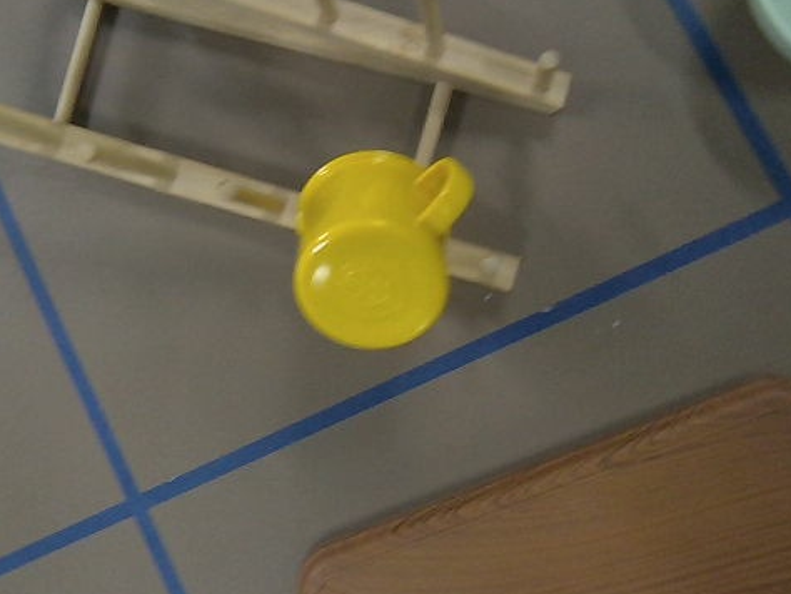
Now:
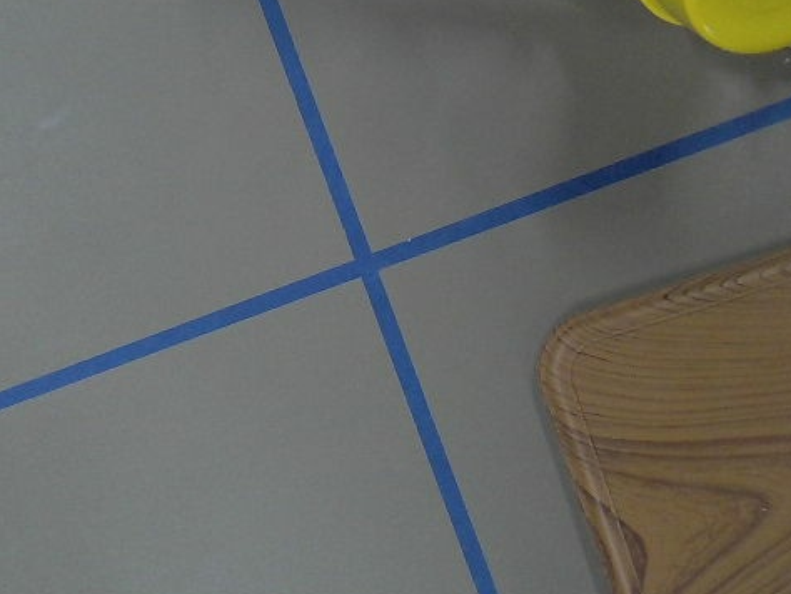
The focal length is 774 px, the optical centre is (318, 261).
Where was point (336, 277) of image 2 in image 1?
[110, 517]
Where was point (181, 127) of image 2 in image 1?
out of view
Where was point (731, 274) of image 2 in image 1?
[451, 506]
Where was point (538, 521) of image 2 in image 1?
out of view
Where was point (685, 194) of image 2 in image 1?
[409, 425]
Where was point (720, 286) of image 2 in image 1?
[440, 518]
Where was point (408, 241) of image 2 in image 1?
[170, 482]
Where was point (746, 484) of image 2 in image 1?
out of view
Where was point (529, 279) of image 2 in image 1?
[280, 512]
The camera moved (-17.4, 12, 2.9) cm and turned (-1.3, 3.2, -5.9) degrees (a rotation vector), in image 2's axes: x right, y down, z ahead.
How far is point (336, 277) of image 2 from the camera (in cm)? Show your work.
Match in image 1: (110, 517)
Lens distortion: small
Corrected for the turn = (110, 517) rotated by (1.3, -3.2, 5.9) degrees = (40, 477)
Parallax in x = 40 - 336 = -296 px
Pixels from centre = 40 - 318 = -278 px
Depth = (focal length * move right - pixels from centre * move ahead) / parallax = (774 * (-17.4) - (-278) * 2.9) / (-296) = (-13467.6 - (-806.2)) / (-296) = -12661.4 / (-296) = 42.8 cm
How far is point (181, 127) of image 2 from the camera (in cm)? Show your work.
Match in image 1: out of view, so can't triangulate
Depth ≈ 44.0 cm
